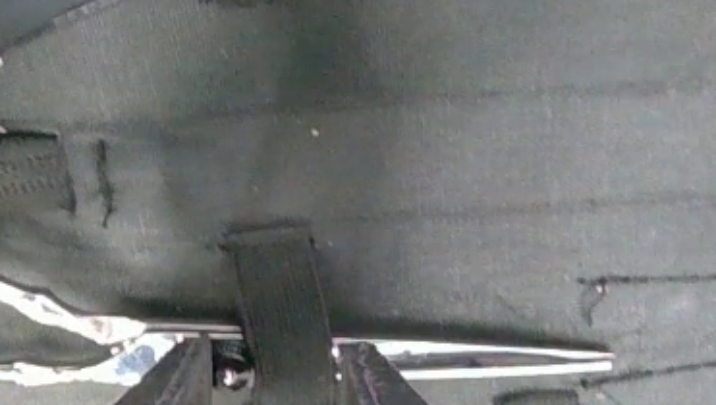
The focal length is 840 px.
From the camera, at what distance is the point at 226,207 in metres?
0.15

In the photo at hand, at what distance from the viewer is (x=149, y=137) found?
0.475 ft

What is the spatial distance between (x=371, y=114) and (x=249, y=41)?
0.03m

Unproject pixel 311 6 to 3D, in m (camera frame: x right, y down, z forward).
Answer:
(-0.008, -0.032, 0.139)

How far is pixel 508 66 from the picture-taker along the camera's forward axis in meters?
0.15

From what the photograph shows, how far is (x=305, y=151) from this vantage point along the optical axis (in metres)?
0.15

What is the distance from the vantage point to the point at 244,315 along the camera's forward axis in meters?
0.15

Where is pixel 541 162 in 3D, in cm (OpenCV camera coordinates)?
(3.3, -0.7, 15.7)

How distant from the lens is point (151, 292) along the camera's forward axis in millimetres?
154

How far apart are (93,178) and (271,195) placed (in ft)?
0.10

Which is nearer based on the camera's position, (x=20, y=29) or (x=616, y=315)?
(x=20, y=29)

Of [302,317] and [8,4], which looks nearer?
[8,4]

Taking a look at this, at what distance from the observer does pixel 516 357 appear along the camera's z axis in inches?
6.53

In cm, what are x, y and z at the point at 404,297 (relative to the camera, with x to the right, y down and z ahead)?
(0.9, 1.9, 16.2)

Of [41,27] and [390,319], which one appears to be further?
[390,319]

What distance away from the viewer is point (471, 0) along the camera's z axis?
0.472 feet

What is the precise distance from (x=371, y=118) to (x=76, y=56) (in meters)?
0.05

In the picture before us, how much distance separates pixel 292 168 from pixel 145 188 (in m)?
0.03

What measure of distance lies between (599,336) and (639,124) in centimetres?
4.2

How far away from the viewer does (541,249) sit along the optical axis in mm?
162
